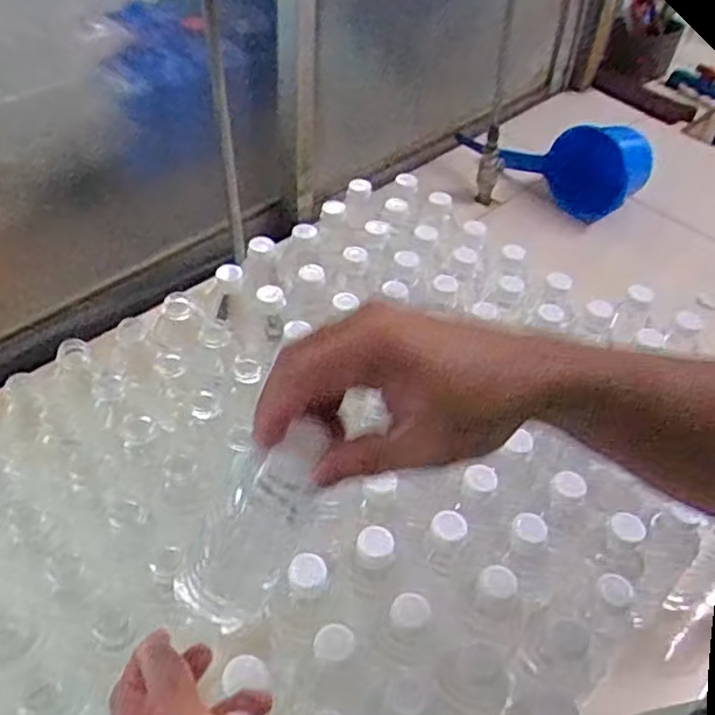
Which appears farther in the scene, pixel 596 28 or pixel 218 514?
pixel 596 28

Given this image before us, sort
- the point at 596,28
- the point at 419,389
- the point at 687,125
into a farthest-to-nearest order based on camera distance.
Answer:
the point at 596,28 > the point at 687,125 > the point at 419,389

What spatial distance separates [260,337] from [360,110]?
49.9 cm

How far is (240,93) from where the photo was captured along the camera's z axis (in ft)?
3.066

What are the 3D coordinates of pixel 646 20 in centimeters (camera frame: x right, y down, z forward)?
(56.1, -65.3, 146.0)

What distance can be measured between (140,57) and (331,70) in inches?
50.66

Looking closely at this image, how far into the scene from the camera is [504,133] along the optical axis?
1.332m

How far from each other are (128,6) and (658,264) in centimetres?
164.2

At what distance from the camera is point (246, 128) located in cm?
97.3

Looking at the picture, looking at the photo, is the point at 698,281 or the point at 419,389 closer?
the point at 419,389

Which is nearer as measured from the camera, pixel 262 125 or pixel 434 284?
pixel 434 284

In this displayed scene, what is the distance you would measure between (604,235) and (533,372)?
82.5cm

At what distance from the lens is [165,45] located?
208.4cm

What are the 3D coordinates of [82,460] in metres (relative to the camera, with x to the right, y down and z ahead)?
(-0.221, 0.083, 0.606)

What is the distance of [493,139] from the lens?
44.41 inches

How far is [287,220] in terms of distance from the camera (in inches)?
42.84

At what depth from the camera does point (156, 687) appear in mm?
382

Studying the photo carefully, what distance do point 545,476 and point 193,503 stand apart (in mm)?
289

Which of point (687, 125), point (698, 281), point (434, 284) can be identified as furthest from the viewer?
point (687, 125)

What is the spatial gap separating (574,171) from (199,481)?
0.779 meters

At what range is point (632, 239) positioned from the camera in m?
1.125

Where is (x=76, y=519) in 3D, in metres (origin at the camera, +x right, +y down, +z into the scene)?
(-0.213, 0.123, 0.572)

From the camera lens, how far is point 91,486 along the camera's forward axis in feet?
1.951
